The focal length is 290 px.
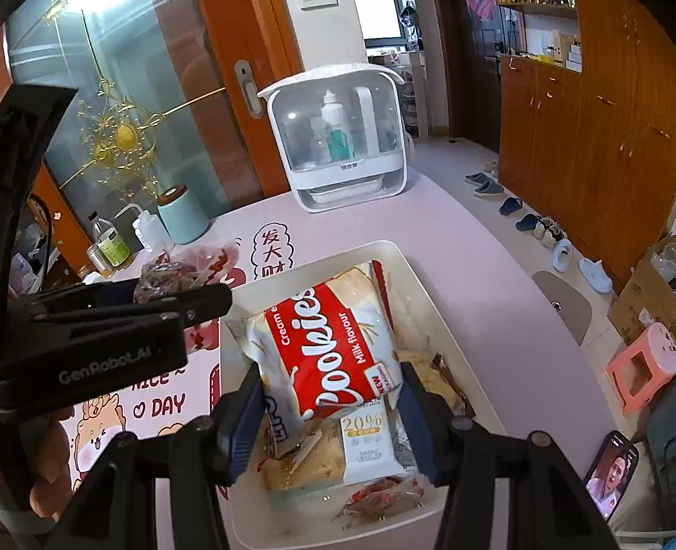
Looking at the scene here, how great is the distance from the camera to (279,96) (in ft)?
1.465

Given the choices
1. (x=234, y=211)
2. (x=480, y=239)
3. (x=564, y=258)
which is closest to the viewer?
(x=480, y=239)

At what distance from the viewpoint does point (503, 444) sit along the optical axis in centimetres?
6.3

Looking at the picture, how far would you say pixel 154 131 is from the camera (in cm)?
54.8

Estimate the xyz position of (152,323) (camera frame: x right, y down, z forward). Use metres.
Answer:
(-0.060, 0.015, 0.076)

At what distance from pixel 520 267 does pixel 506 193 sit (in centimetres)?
181.5

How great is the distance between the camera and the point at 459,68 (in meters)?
2.206

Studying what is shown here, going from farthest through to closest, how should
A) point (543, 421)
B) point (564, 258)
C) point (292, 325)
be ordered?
point (564, 258) > point (543, 421) > point (292, 325)

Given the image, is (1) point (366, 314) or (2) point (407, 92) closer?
(1) point (366, 314)

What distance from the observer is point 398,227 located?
0.531m

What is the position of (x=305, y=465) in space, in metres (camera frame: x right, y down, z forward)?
(-0.031, 0.183, 0.227)

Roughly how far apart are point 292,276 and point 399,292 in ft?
0.494

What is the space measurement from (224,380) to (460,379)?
0.799ft

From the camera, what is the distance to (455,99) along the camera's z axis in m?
2.478

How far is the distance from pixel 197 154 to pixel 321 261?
1.781 feet

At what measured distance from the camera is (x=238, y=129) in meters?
0.619

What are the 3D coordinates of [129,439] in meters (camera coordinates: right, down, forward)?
(-0.063, 0.048, 0.057)

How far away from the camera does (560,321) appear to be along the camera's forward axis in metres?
0.318

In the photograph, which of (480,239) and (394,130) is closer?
(480,239)

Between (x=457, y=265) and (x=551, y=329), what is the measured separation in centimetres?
18.6

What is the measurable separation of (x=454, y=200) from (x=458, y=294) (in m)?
0.268

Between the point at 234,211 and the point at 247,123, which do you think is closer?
the point at 247,123

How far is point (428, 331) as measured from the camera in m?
0.314
